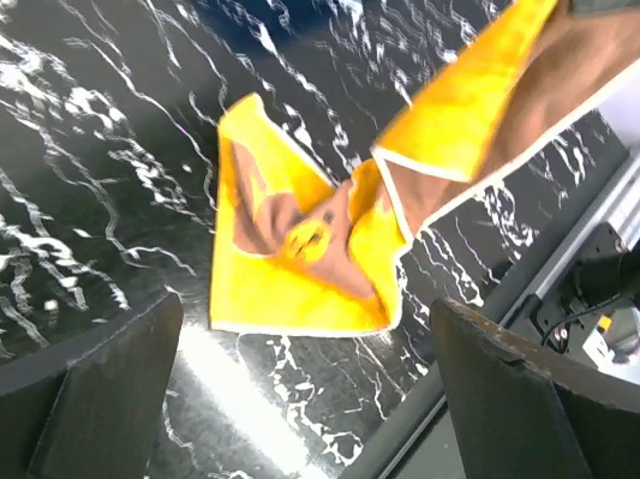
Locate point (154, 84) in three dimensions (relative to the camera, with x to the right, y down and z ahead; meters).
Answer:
(-0.148, -0.139, 0.417)

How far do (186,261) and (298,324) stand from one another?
0.360 feet

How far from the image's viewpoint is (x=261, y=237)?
409 mm

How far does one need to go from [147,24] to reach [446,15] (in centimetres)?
37.4

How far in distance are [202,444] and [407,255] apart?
261 millimetres

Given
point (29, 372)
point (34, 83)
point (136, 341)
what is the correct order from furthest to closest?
point (34, 83) → point (136, 341) → point (29, 372)

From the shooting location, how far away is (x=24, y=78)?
0.373 meters

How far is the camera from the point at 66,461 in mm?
81

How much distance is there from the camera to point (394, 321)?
0.442 meters

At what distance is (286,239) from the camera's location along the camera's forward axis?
41.1 cm

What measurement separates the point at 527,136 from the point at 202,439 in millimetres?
324

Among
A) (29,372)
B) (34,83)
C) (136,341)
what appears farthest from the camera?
(34,83)

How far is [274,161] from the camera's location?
43.5 centimetres

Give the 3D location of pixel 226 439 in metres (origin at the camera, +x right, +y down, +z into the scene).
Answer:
(-0.074, 0.159, 0.364)

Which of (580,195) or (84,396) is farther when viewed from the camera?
(580,195)

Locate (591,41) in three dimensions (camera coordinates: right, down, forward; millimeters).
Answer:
(164, -120, 286)

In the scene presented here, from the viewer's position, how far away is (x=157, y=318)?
127 mm

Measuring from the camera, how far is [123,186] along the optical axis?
38.3cm

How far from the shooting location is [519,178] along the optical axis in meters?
0.578

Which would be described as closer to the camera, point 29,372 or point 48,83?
point 29,372

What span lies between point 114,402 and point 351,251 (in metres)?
0.338

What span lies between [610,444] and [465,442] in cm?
6.3

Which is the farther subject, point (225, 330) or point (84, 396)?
point (225, 330)
